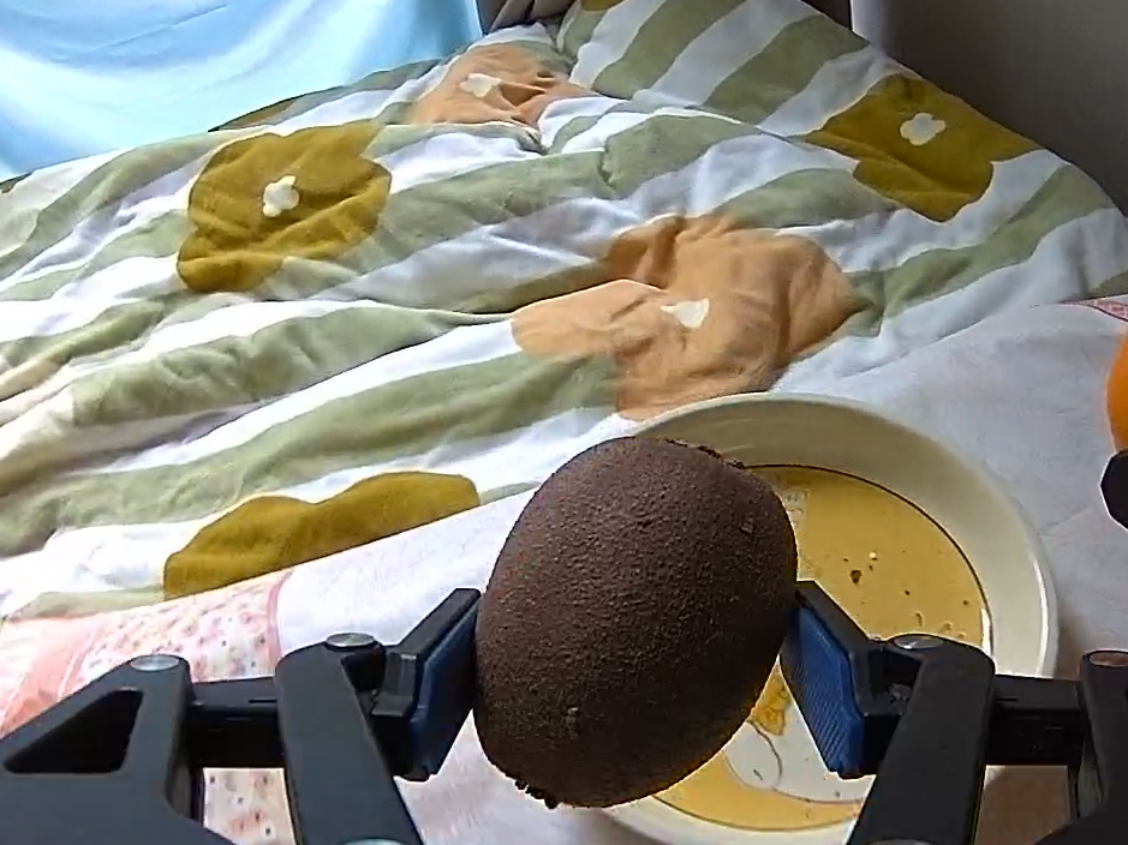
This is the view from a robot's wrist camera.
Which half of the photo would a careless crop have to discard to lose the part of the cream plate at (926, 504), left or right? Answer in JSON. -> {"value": "right"}
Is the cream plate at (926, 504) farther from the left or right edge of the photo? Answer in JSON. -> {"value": "left"}
